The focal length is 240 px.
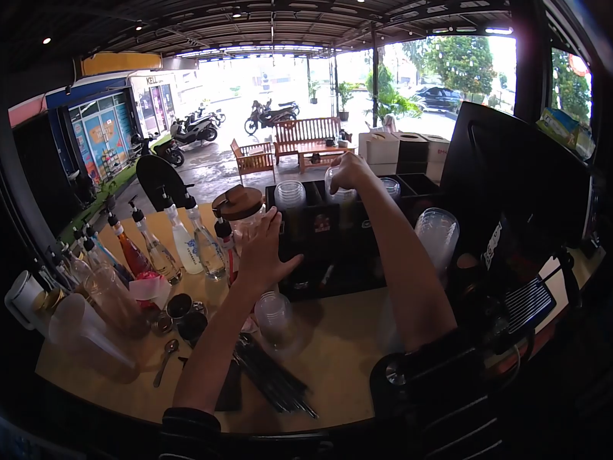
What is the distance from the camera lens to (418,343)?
201 mm

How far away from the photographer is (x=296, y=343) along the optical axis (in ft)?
1.52

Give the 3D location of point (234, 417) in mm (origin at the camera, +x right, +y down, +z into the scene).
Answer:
(-136, 362, 332)

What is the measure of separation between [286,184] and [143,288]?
0.45 m

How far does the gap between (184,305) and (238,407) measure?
270 mm

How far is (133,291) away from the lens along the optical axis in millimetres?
480

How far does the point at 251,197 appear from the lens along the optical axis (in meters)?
0.54

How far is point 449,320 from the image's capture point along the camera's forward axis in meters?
0.19

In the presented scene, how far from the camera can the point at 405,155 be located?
1452 mm

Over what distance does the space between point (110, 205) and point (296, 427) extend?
5.43 m

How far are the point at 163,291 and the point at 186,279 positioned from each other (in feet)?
0.30

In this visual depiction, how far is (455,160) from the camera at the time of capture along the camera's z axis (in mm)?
432

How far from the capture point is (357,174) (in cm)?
33.8

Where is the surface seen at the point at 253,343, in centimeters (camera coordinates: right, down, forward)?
(-11.2, 24.2, 45.3)

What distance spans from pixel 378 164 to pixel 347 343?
58.1 centimetres

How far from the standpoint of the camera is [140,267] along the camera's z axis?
0.56 m

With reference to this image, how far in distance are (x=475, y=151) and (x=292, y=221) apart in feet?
1.38

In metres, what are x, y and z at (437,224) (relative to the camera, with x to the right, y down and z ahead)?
(0.178, -0.009, 0.285)
